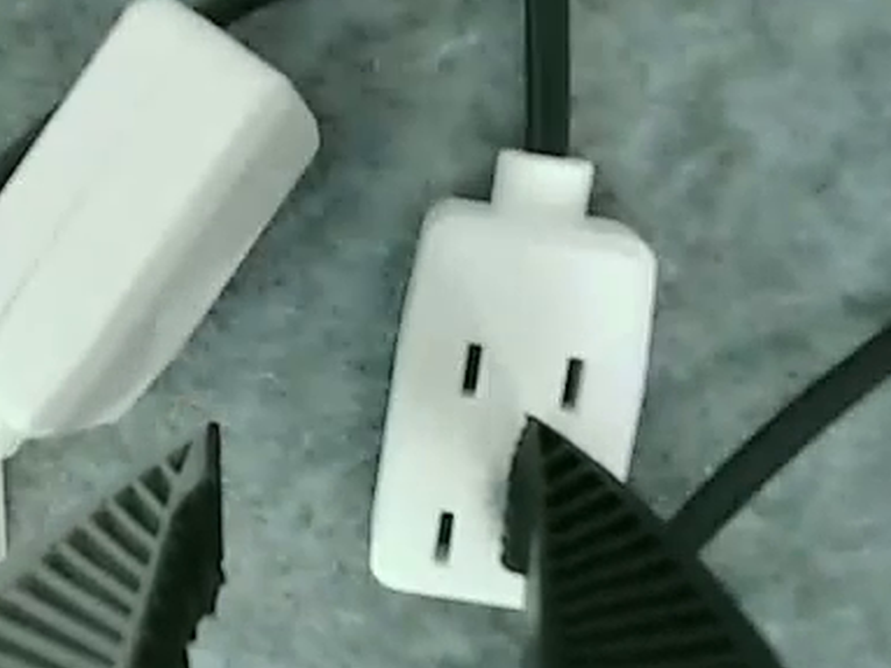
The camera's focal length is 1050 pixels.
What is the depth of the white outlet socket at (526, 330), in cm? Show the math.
True size ≈ 5.5 cm
Endpoints: (484, 602), (553, 156)
Size in pixels = √((553 − 484)² + (602 − 156)²) = 451 px
Depth = focal length × true size ÷ size in pixels = 1050 × 5.5 ÷ 451 = 12.8 cm
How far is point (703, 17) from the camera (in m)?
0.113
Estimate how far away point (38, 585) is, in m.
0.094
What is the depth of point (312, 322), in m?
0.134
